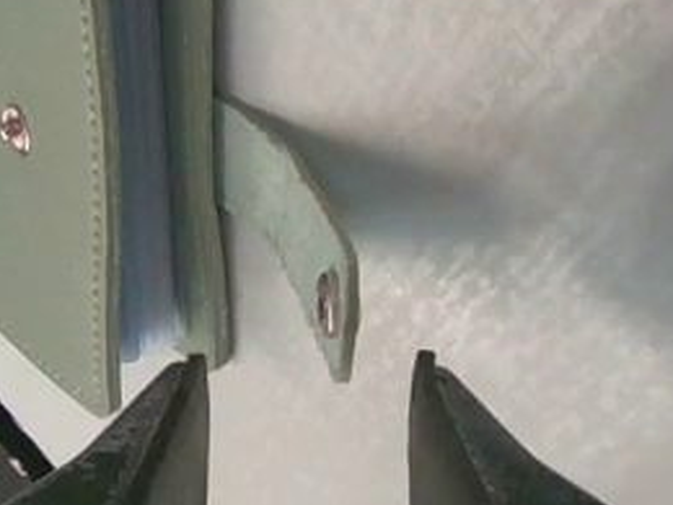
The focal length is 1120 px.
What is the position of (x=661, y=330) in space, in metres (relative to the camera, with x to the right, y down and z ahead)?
(0.044, 0.011, 0.152)

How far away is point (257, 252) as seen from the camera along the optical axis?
0.20m

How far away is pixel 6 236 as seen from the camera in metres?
0.22

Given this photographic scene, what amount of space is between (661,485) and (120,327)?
3.89 inches

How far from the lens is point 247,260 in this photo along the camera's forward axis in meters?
0.21

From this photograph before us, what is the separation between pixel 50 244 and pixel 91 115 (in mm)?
37

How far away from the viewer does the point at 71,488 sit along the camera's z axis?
0.10 metres

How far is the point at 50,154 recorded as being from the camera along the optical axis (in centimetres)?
19.3

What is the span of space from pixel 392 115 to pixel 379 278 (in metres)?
0.03

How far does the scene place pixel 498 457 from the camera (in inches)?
4.22

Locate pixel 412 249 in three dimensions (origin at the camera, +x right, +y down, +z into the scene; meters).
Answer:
(0.012, 0.000, 0.178)

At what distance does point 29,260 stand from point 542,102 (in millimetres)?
112

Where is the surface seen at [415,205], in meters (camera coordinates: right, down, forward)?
(0.012, -0.007, 0.173)

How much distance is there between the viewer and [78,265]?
7.93 inches

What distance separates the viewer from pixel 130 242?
19.8cm

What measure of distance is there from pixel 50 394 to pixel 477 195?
0.552 feet

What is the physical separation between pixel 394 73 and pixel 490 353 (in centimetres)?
4.7

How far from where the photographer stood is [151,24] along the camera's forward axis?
17.7 cm
